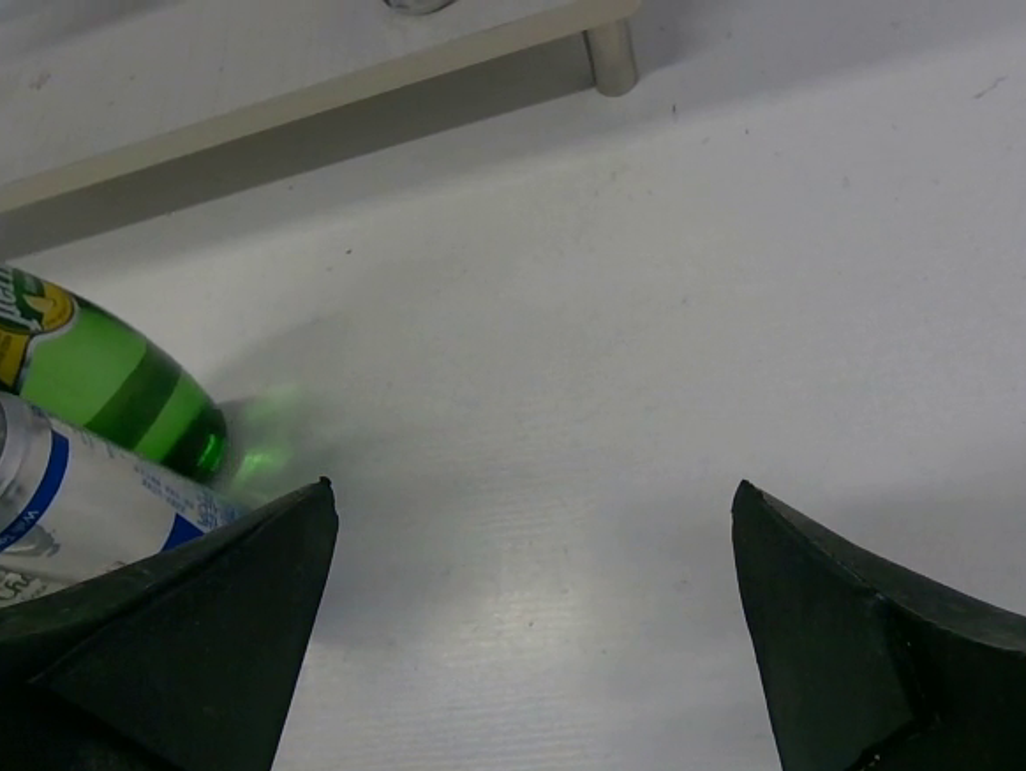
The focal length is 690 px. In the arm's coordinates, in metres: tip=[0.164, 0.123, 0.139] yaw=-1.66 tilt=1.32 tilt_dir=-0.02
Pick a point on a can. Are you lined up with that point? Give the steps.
Can: pixel (73, 507)
Where the gripper would land, going straight down: (640, 612)
Offset right in the image ≈ -0.164 m
Offset up in the image ≈ 0.020 m
Image right, in the arm's axes = (cos(yaw), sin(yaw)) = (cos(-1.66), sin(-1.66)) = (-0.089, -0.996)
Image up, in the arm's axes = (-sin(yaw), cos(yaw)) = (0.996, -0.089)
Move = offset right × image right + offset up × image up = -0.164 × (-0.089, -0.996) + 0.020 × (0.996, -0.089) = (0.035, 0.162) m
Target = tip + move = (0.164, 0.123) + (0.035, 0.162) = (0.199, 0.285) m
Length of the move = √(0.035² + 0.162²) = 0.166 m
Lined up (within 0.02 m)? 0.166 ≥ 0.02, so no
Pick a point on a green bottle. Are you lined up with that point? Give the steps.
Green bottle: pixel (50, 348)
Where the gripper would land, going straight down: (640, 612)
Offset right in the image ≈ -0.194 m
Offset up in the image ≈ 0.082 m
Image right, in the arm's axes = (cos(yaw), sin(yaw)) = (cos(-1.66), sin(-1.66)) = (-0.089, -0.996)
Image up, in the arm's axes = (-sin(yaw), cos(yaw)) = (0.996, -0.089)
Move = offset right × image right + offset up × image up = -0.194 × (-0.089, -0.996) + 0.082 × (0.996, -0.089) = (0.099, 0.186) m
Target = tip + move = (0.164, 0.123) + (0.099, 0.186) = (0.263, 0.309) m
Length of the move = √(0.099² + 0.186²) = 0.211 m
Lined up (within 0.02 m)? 0.211 ≥ 0.02, so no
